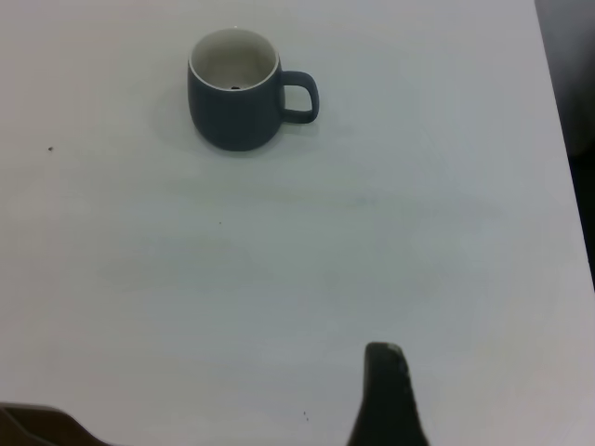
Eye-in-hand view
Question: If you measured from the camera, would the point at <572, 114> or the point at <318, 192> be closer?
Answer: The point at <318, 192>.

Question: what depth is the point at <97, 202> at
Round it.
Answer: About 53 cm.

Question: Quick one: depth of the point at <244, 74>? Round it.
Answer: About 55 cm.

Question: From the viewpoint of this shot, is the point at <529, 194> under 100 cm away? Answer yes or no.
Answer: Yes.

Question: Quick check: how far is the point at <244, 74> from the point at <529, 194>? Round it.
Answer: About 30 cm.

